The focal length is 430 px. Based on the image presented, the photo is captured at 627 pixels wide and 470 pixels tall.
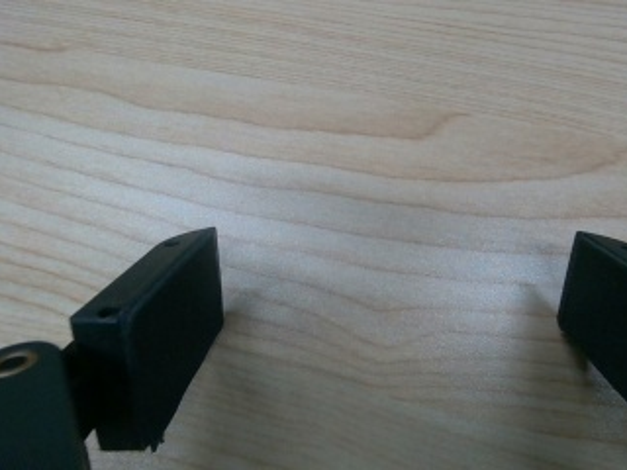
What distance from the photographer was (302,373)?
120mm

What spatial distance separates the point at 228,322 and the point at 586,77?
15.1cm

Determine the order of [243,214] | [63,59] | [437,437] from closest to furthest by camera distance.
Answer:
1. [437,437]
2. [243,214]
3. [63,59]

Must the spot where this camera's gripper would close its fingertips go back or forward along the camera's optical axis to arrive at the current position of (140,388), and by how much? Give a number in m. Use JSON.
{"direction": "back", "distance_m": 0.042}

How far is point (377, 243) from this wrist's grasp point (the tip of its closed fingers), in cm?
2.1

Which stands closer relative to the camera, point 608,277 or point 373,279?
point 608,277

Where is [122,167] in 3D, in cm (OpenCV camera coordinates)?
(-6.4, -2.3, 15.0)

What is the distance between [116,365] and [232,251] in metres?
0.07

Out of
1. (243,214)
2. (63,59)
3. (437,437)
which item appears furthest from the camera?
(63,59)

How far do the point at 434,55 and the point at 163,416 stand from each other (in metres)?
0.14

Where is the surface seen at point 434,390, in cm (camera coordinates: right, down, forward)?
(3.3, 4.3, 11.5)

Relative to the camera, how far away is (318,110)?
5.94 inches

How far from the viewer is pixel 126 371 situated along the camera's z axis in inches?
2.64

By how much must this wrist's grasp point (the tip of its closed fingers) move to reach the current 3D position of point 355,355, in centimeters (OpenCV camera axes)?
(-0.6, 2.8, 0.9)

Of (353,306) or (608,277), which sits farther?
(353,306)

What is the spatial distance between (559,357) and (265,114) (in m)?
0.12

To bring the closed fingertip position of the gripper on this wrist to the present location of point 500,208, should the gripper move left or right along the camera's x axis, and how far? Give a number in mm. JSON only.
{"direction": "right", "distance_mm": 42}

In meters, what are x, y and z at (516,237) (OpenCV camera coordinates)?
(0.063, 0.001, 0.128)

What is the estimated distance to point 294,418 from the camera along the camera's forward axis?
0.12 meters

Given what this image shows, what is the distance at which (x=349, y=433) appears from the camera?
4.46 inches

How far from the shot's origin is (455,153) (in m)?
0.14

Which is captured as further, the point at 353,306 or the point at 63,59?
the point at 63,59

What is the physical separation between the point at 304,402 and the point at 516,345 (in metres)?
0.06

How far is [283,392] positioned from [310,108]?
94 millimetres

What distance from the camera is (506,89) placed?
0.15m

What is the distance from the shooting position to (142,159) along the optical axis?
15.0 centimetres

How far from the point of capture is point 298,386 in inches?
4.69
